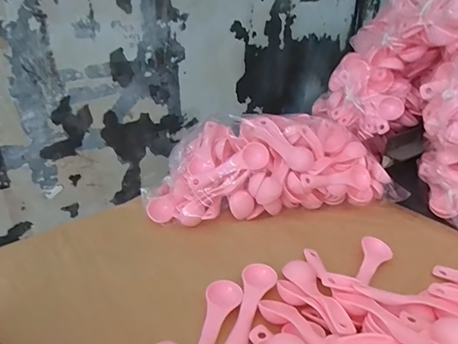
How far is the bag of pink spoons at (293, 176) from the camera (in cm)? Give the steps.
Opposite edges: (144, 194), (382, 165)
Real size ≈ 34.5 cm
Apparent size = √((382 - 144)² + (194 - 165)²) = 240 px
Focal length ≈ 370 px
Depth = focal length × real size / apparent size = 370 × 34.5 / 240 = 53.2 cm
